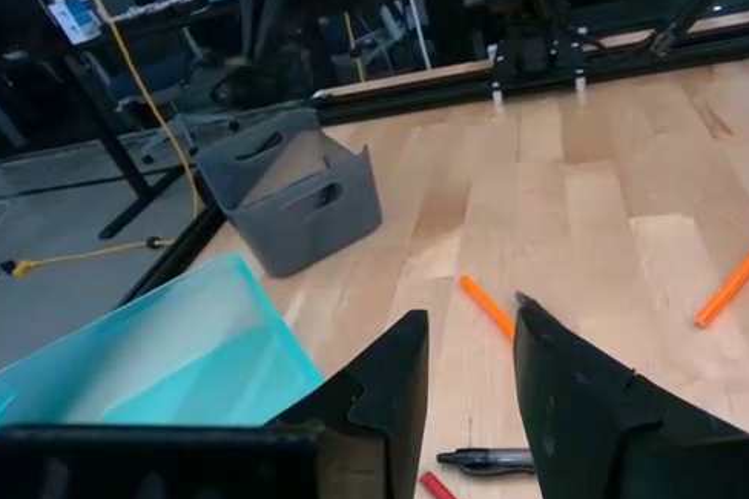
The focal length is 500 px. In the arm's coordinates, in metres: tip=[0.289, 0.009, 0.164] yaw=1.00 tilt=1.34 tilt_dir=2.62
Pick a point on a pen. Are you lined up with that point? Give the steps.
Pen: pixel (487, 462)
Going straight down, the gripper lands: below the image
Gap right in the image ~ -0.015 m
Gap up in the image ~ 0.077 m
Image right, in the arm's axes = (cos(yaw), sin(yaw)) = (cos(1.00), sin(1.00)) = (0.540, 0.841)
Image up, in the arm's axes = (-sin(yaw), cos(yaw)) = (-0.841, 0.540)
Move = gap right * image right + gap up * image up = -0.015 * (0.540, 0.841) + 0.077 * (-0.841, 0.540) = (-0.073, 0.029) m
New position = tip + move = (0.289, 0.009) + (-0.073, 0.029) = (0.216, 0.038) m
Distance to move = sqrt((-0.073)**2 + 0.029**2) = 0.079 m
Lined up (within 0.02 m)? 0.079 >= 0.02, so no
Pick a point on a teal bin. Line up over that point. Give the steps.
Teal bin: pixel (194, 358)
Going straight down, the gripper lands: below the image
Gap right in the image ~ -0.243 m
Gap up in the image ~ 0.203 m
Image right, in the arm's axes = (cos(yaw), sin(yaw)) = (cos(1.00), sin(1.00)) = (0.540, 0.841)
Image up, in the arm's axes = (-sin(yaw), cos(yaw)) = (-0.841, 0.540)
Move = gap right * image right + gap up * image up = -0.243 * (0.540, 0.841) + 0.203 * (-0.841, 0.540) = (-0.302, -0.095) m
New position = tip + move = (0.289, 0.009) + (-0.302, -0.095) = (-0.013, -0.086) m
Distance to move = sqrt((-0.302)**2 + (-0.095)**2) = 0.317 m
Already lined up (within 0.02 m)? 0.317 >= 0.02, so no
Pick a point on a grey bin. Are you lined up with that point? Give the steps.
Grey bin: pixel (298, 218)
Going straight down, the gripper lands: below the image
Gap right in the image ~ -0.150 m
Gap up in the image ~ 0.291 m
Image right, in the arm's axes = (cos(yaw), sin(yaw)) = (cos(1.00), sin(1.00)) = (0.540, 0.841)
Image up, in the arm's axes = (-sin(yaw), cos(yaw)) = (-0.841, 0.540)
Move = gap right * image right + gap up * image up = -0.150 * (0.540, 0.841) + 0.291 * (-0.841, 0.540) = (-0.326, 0.031) m
New position = tip + move = (0.289, 0.009) + (-0.326, 0.031) = (-0.037, 0.040) m
Distance to move = sqrt((-0.326)**2 + 0.031**2) = 0.327 m
Lined up (within 0.02 m)? 0.327 >= 0.02, so no
